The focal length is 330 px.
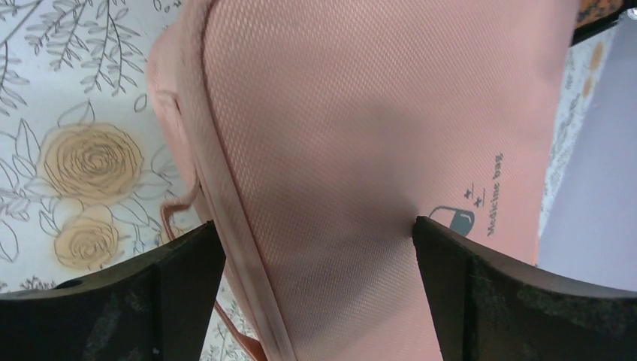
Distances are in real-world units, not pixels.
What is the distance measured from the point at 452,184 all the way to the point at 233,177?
107 millimetres

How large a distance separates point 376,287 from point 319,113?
0.08 metres

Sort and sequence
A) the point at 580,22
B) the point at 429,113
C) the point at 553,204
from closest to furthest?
1. the point at 429,113
2. the point at 580,22
3. the point at 553,204

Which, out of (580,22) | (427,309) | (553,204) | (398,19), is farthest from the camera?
(553,204)

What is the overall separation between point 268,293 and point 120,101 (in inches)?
4.52

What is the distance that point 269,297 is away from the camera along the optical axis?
11.9cm

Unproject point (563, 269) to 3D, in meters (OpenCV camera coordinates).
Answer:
(0.371, 0.131, 0.493)

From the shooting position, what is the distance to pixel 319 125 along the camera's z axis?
112 mm

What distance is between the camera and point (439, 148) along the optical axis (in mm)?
146

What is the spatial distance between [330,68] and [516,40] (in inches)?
4.28

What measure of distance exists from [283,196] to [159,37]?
107mm

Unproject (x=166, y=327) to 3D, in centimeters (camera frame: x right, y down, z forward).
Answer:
(-4.4, 4.0, 9.1)

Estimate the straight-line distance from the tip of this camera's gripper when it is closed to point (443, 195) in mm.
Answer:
61

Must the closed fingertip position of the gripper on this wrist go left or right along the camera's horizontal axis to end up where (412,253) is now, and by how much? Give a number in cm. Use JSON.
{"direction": "right", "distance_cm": 4.3}

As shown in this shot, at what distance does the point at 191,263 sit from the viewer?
0.357 ft

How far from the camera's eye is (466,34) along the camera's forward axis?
0.449 feet

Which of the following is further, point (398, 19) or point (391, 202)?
point (391, 202)

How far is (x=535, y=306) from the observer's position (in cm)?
6.4

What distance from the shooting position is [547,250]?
0.51 meters

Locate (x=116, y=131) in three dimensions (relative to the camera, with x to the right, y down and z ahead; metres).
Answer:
(-0.099, -0.025, 0.155)

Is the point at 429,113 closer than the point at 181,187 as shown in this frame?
Yes

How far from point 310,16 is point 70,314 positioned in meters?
0.10

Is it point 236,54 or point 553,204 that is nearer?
point 236,54

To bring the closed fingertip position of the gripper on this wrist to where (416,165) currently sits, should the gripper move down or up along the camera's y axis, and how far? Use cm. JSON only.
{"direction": "up", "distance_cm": 2.6}

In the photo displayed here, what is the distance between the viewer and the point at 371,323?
15.2 cm

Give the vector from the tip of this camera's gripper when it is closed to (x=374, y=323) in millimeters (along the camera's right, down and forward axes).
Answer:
(26, 48, 4)

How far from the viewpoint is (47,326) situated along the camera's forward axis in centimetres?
5.3
